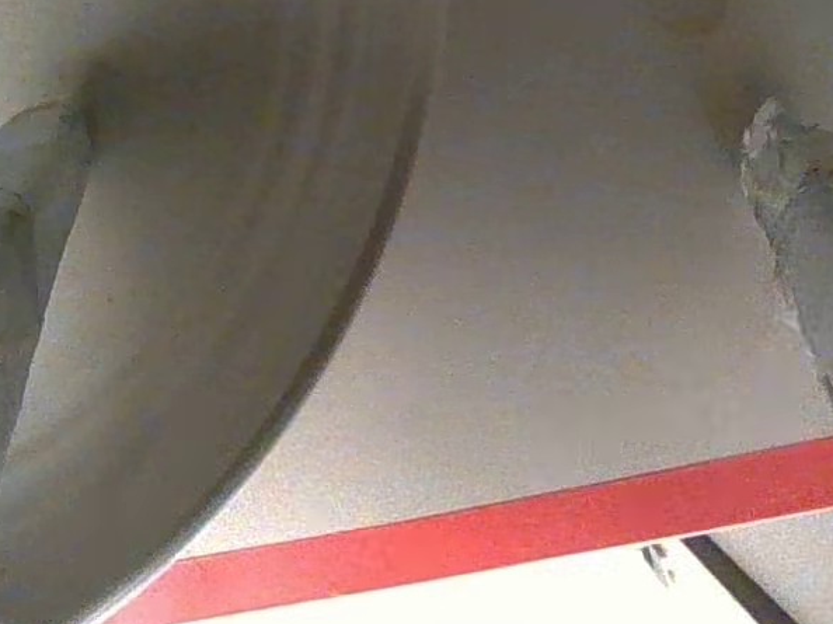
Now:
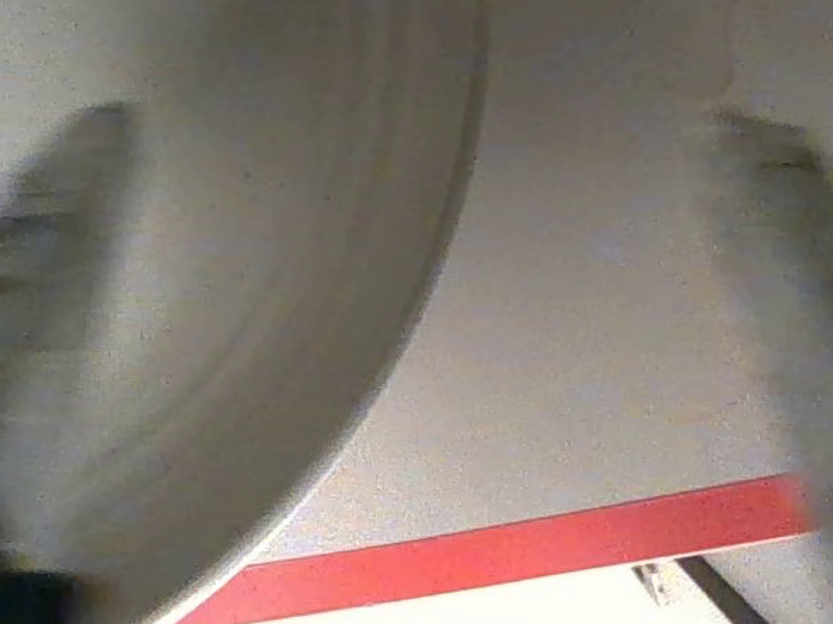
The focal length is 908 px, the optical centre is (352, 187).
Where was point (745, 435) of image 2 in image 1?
[750, 402]
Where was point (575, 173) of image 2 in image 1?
[556, 119]
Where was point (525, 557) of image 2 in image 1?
[510, 541]
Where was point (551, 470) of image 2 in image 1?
[537, 446]
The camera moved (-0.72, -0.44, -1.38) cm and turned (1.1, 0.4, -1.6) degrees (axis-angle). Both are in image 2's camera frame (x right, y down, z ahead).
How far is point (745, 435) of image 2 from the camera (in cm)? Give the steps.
Same point in image 1: (750, 402)
Lens distortion: small
With the camera's turn undone = (750, 402) rotated by (-1.1, -0.4, 1.6) degrees = (738, 431)
Disparity in x = 738 - 745 = -7 px, too small to triangulate
Depth by eye: about 14.9 cm
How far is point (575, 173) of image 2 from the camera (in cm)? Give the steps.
Same point in image 1: (556, 119)
Lens distortion: small
With the camera's turn undone = (556, 119) rotated by (-1.1, -0.4, 1.6) degrees = (551, 142)
Disparity in y = 142 - 173 = -31 px
Pixels from centre = 142 - 187 = -45 px
Depth = (focal length * move down - pixels from centre * move ahead) / disparity = (908 * (-0.44) - (-45) * (-1.38)) / (-31) = (-399.52 - 62.1) / (-31) = -461.62 / (-31) = 14.9 cm
